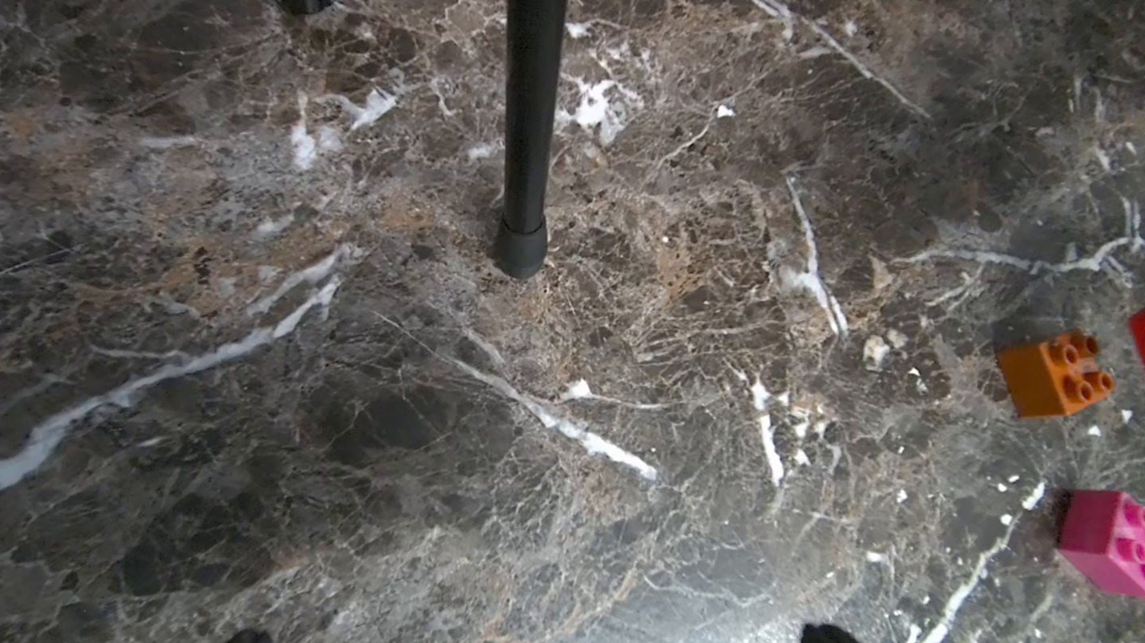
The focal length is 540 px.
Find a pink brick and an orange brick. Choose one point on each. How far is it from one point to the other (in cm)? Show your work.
Pink brick: pixel (1116, 544), depth ≈ 23.4 cm
Orange brick: pixel (1052, 374), depth ≈ 24.5 cm
Difference in the image plane ≈ 7.1 cm
Depth difference = 24.5 - 23.4 = 1.1 cm
Distance = √(difference in the image plane² + depth difference²) = √(7.1² + 1.1²) = 7.2 cm
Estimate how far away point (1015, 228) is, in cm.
28.6
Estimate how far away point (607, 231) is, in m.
0.22
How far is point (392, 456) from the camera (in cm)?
17.8
